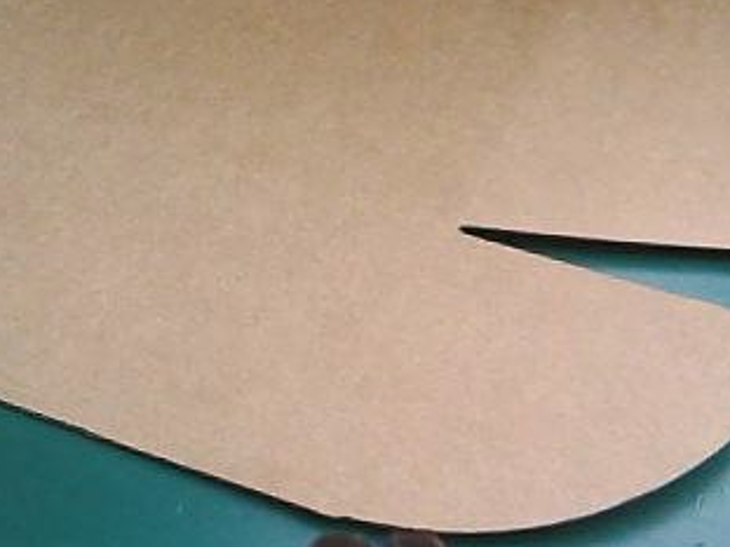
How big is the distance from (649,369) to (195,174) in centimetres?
14.3

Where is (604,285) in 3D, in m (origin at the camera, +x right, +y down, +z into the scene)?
(0.067, 0.003, 0.324)

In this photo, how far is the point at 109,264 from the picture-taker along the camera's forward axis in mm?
324

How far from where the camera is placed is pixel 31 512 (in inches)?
10.84

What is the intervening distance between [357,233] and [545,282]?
5.5 centimetres

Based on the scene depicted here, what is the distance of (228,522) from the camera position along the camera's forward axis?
0.902 ft

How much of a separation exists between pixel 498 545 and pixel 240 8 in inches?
8.39

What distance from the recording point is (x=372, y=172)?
0.351 m

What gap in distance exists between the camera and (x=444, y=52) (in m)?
0.388

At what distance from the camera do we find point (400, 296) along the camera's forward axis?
32.0 centimetres

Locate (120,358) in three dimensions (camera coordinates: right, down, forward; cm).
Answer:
(-6.4, 2.2, 30.3)

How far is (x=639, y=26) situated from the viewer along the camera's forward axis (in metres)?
0.400

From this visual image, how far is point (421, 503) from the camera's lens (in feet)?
0.914

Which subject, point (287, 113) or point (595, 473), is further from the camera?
point (287, 113)

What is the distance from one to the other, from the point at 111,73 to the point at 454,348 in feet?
0.494

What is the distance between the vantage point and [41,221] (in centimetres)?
33.3

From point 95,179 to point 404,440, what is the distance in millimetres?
126

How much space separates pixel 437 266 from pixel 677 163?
86 mm

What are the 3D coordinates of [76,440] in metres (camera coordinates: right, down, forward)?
(-0.072, 0.042, 0.288)

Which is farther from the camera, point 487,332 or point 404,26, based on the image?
point 404,26
